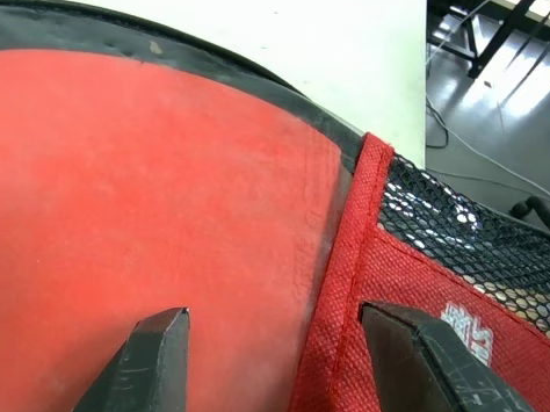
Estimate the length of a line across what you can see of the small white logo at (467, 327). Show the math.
True size ~ 1.7 cm
Edge pixels: (446, 306), (491, 351)
Size in the image = sqrt((491 - 446)**2 + (351 - 306)**2) = 64 px
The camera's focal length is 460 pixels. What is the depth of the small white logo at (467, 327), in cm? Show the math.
Depth = focal length * true size / size in the image = 460 * 1.7 / 64 = 12.2 cm
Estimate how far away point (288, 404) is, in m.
0.102
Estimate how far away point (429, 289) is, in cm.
13.6
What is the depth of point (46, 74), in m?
0.154
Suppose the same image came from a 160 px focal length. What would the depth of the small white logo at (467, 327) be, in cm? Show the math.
Depth = focal length * true size / size in the image = 160 * 1.7 / 64 = 4.2 cm
